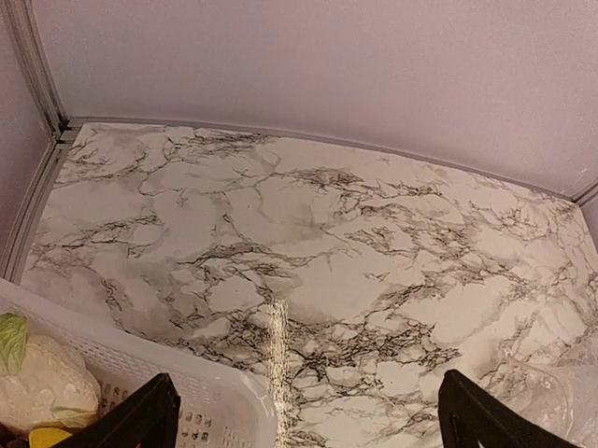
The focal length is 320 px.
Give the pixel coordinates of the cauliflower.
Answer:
[43,385]

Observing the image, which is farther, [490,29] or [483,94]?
[483,94]

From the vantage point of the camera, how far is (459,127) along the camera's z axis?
47.0 centimetres

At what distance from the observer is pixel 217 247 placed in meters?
0.348

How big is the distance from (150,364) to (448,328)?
34.3cm

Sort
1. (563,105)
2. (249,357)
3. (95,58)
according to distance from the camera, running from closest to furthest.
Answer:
(249,357)
(95,58)
(563,105)

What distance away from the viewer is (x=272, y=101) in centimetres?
42.6

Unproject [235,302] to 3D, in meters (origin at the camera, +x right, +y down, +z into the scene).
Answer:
(-0.073, 0.077, 0.323)

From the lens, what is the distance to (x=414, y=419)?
30.0cm

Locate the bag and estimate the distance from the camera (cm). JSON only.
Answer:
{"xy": [551, 397], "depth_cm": 34.5}

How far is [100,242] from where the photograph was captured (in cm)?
31.4

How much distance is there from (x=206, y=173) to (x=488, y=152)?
1.640 feet

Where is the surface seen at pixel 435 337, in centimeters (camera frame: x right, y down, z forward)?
(16.4, 13.4, 35.6)

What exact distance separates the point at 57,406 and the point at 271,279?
25.3 centimetres

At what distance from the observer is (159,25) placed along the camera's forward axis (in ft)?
1.000

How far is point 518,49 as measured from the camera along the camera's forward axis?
0.330 meters

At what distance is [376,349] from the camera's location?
1.092 feet

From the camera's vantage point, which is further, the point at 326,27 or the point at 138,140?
the point at 138,140

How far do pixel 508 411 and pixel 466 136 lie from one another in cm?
52.7
